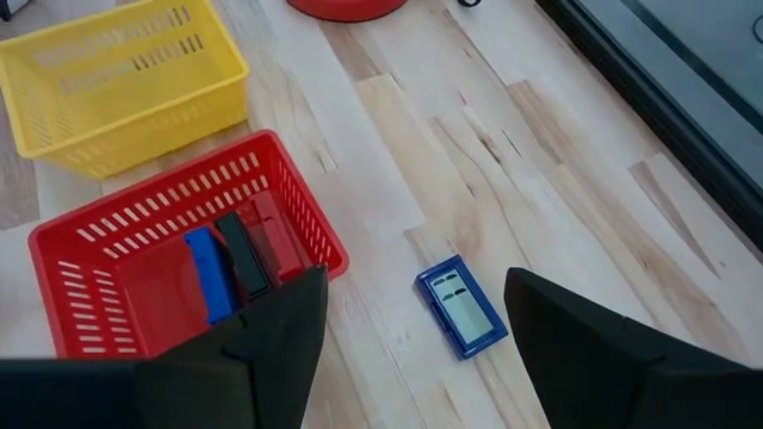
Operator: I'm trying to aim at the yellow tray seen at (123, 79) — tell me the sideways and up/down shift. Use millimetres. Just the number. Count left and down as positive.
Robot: [234, -51]
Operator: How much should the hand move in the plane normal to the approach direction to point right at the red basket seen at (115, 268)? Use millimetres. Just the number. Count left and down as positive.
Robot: [195, 71]
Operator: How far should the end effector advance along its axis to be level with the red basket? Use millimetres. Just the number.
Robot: 141
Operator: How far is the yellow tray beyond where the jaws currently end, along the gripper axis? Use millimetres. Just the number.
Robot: 257
